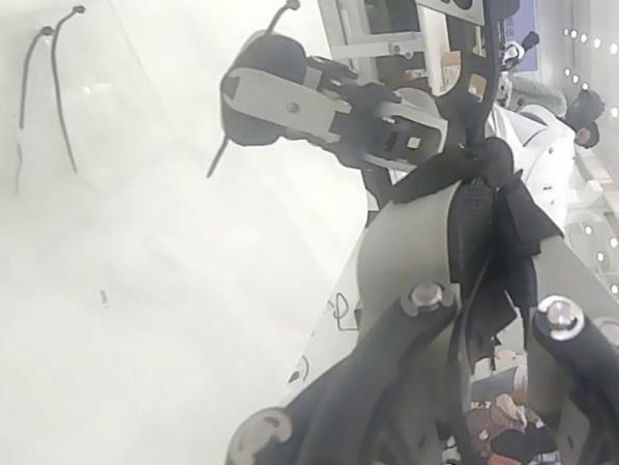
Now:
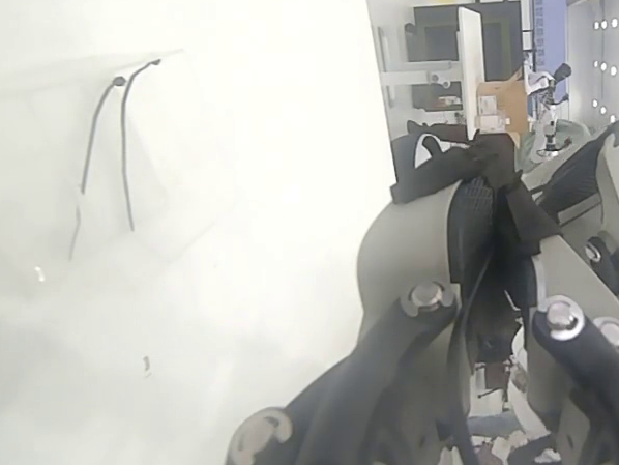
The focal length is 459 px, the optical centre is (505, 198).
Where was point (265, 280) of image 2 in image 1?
[219, 229]
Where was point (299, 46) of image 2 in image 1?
[237, 5]
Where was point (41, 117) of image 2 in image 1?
out of view
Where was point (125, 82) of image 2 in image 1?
[53, 31]
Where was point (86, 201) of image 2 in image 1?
[25, 142]
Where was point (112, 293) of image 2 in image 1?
[61, 229]
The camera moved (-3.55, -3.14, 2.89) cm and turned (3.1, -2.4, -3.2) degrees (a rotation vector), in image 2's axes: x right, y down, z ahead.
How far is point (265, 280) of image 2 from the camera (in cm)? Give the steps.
Same point in image 1: (219, 229)
Lens distortion: small
With the camera's turn undone = (219, 229) rotated by (-3.1, 2.4, 3.2) degrees = (242, 238)
Parallax in y = 238 - 280 = -42 px
Pixels from centre = 238 - 198 = 40 px
Depth = (focal length * move down - pixels from centre * move ahead) / parallax = (459 * (-3.14) - 40 * 2.89) / (-42) = (-1441.26 - 115.6) / (-42) = -1556.86 / (-42) = 37.1 cm
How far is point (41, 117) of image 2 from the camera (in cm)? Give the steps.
Same point in image 1: out of view, so can't triangulate
Estimated depth ≈ 21.0 cm
